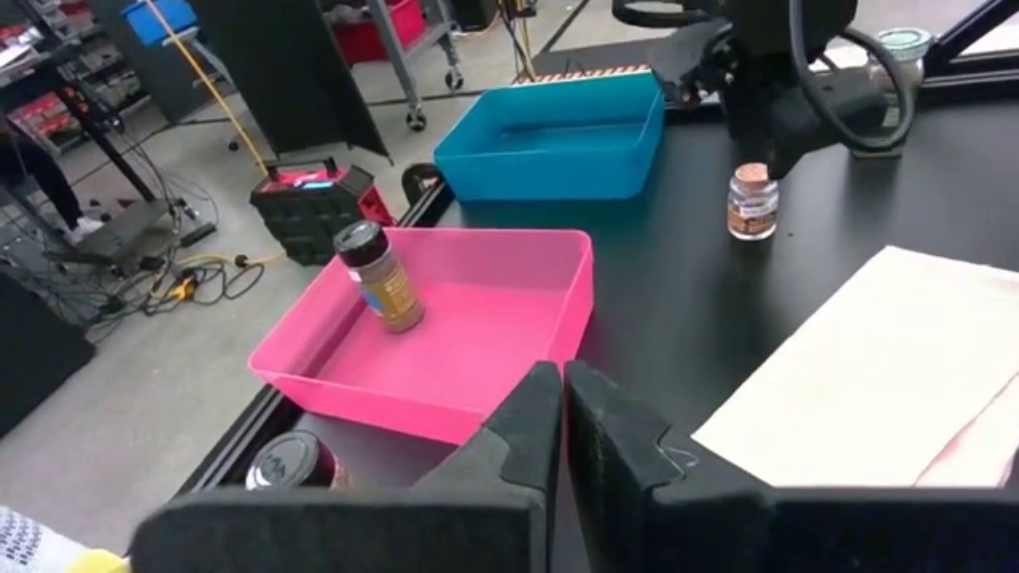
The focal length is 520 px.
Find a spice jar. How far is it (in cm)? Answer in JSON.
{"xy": [366, 253], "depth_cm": 43.9}
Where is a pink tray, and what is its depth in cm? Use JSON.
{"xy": [419, 382], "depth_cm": 44.0}
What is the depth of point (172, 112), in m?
4.00
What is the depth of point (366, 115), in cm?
279.7
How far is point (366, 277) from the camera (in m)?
0.45
